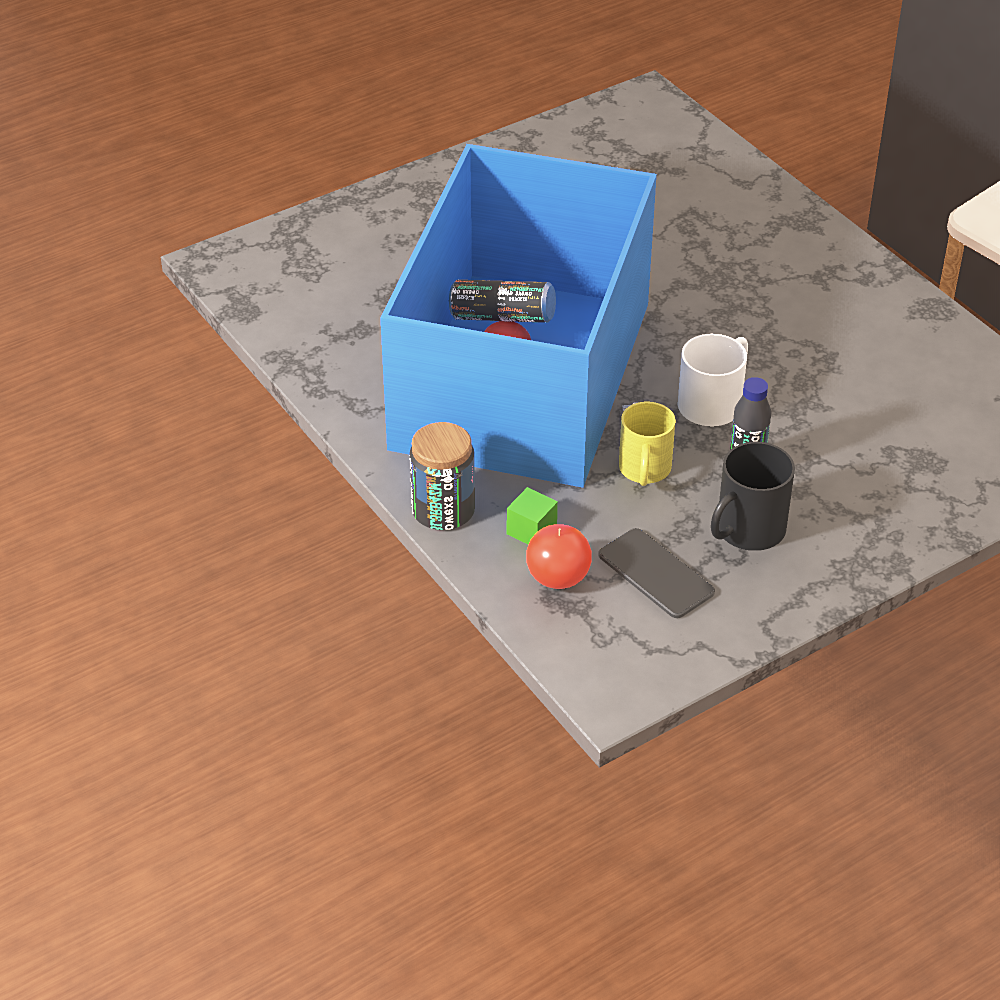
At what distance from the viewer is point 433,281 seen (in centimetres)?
270.3

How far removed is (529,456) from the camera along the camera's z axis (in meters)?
2.600

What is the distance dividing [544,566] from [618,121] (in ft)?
3.317

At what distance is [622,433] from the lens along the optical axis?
2590 millimetres

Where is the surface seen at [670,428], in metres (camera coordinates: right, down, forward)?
(0.212, -0.089, 2.575)

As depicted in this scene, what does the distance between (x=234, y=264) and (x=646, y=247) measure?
0.601m

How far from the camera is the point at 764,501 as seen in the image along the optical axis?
247.4 cm

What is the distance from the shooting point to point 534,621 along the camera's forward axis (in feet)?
8.036

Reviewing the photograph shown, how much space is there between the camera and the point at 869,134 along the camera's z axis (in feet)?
14.575

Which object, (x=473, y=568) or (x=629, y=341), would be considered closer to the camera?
(x=473, y=568)

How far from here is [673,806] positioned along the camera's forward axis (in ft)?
10.369

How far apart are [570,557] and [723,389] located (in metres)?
0.362

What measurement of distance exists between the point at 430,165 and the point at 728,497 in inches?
35.22

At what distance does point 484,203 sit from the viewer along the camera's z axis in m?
2.821

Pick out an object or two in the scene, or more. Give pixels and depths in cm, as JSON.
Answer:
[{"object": "can", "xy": [502, 300], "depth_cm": 269.7}, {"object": "block", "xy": [530, 515], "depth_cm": 251.3}]

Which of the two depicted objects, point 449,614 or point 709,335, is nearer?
point 709,335

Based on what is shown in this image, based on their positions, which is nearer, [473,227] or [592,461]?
[592,461]

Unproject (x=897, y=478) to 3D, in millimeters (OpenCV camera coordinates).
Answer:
(505, -27, 2625)
